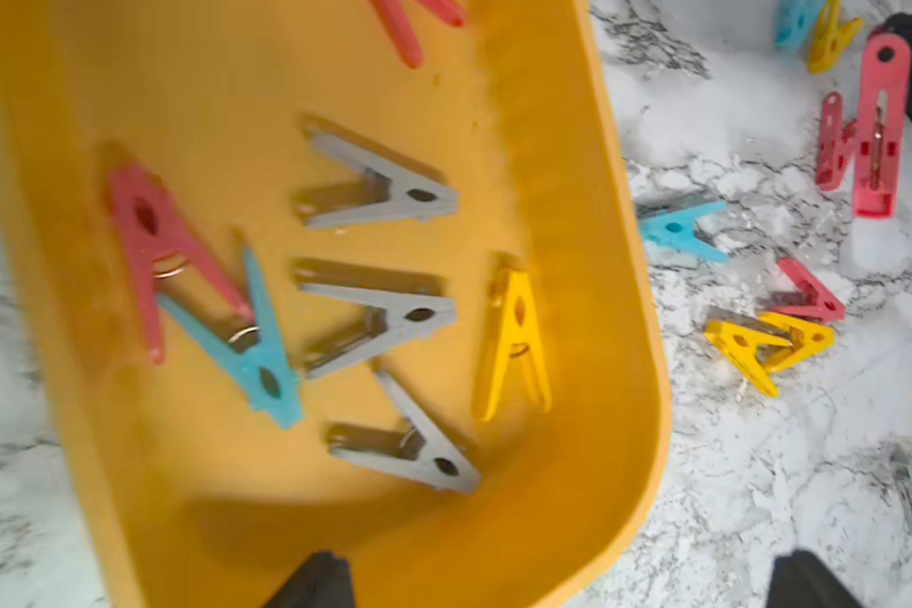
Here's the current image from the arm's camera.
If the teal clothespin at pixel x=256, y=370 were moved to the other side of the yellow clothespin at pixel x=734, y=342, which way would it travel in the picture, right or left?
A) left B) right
B
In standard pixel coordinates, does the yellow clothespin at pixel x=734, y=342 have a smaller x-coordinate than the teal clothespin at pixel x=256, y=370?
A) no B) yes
A
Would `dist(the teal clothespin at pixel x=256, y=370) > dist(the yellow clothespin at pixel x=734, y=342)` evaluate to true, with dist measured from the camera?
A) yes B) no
B
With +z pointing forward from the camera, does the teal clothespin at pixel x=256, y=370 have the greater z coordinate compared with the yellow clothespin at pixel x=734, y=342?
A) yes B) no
B
